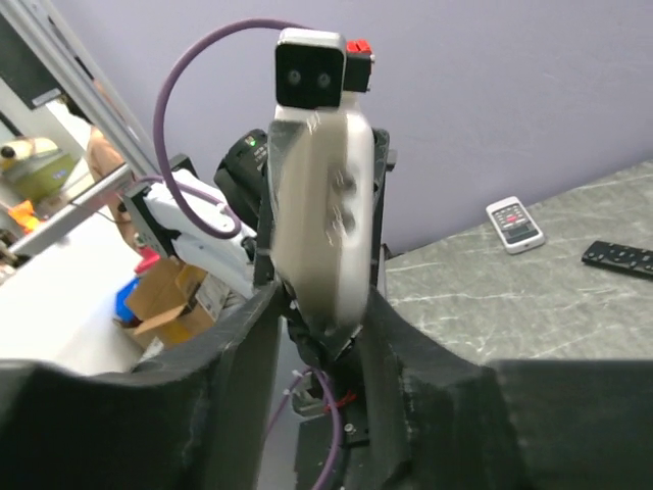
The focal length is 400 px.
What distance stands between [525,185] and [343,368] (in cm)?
44.8

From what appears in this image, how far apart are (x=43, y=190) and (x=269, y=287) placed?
3.06m

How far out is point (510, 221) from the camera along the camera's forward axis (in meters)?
0.63

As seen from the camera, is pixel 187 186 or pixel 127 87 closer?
pixel 187 186

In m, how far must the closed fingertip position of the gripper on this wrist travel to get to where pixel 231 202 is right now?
0.20

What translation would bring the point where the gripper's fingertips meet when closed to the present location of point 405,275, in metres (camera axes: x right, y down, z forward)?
(0.126, 0.036, 0.528)

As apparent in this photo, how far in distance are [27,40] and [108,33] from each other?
0.12m

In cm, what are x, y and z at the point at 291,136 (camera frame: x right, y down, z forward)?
(-2.4, -6.0, 22.5)

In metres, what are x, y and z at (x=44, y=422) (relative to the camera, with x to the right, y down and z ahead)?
(-0.026, 0.016, 0.036)

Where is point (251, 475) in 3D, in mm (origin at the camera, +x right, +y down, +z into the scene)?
(-21, 60, 103)

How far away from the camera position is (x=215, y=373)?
0.243 feet

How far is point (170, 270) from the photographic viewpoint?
0.87 m

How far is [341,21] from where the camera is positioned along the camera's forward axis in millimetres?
579

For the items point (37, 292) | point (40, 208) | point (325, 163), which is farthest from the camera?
point (40, 208)

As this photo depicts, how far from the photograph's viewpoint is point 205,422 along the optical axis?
6.8cm

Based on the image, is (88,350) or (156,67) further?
(88,350)

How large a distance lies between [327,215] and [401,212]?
0.66 meters

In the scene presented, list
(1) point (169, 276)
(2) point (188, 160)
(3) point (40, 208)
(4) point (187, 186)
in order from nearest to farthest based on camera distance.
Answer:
(4) point (187, 186) → (2) point (188, 160) → (1) point (169, 276) → (3) point (40, 208)

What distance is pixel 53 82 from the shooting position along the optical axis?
2.266 feet

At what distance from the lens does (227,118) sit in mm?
672

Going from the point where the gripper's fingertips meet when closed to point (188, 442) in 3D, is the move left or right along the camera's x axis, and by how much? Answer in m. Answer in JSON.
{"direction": "left", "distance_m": 0.017}

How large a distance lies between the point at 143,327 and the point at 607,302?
759mm

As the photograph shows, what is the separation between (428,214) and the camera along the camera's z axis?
73.0 centimetres

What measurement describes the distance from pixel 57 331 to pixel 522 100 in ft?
7.54

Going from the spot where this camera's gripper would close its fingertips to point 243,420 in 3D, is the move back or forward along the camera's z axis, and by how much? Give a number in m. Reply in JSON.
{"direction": "back", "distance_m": 0.055}

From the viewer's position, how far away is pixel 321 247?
8.5cm
